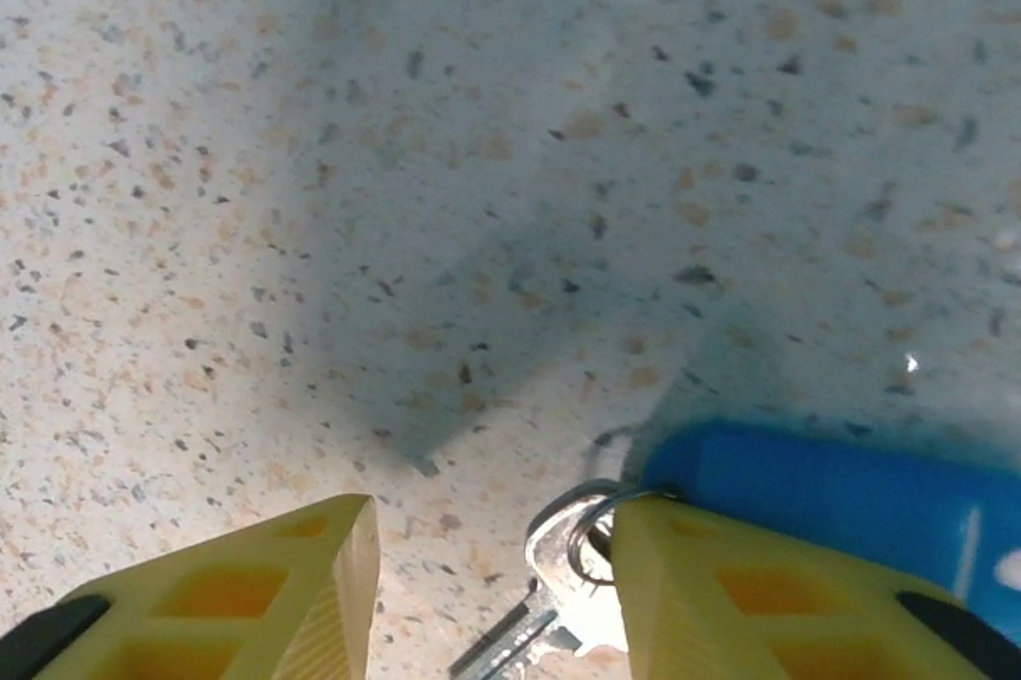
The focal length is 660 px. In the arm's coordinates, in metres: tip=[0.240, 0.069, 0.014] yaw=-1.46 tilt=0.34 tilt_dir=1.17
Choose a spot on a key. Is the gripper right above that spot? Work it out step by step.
Key: at (568, 613)
Spot straight below the gripper: (507, 503)
Gap right in the image ≈ 0.009 m
Gap up in the image ≈ -0.018 m
Image right, in the arm's axes = (cos(yaw), sin(yaw)) = (cos(-1.46), sin(-1.46)) = (0.111, -0.994)
Image up, in the arm's axes = (-sin(yaw), cos(yaw)) = (0.994, 0.111)
Move = gap right · image right + gap up · image up = 0.009 · (0.111, -0.994) + (-0.018) · (0.994, 0.111) = (-0.017, -0.011) m
Target = tip + move = (0.240, 0.069) + (-0.017, -0.011) = (0.223, 0.058) m
Length of the move = √((-0.017)² + (-0.011)²) = 0.02025 m
Lined up (within 0.02 m)? 0.02025 ≥ 0.02, so no
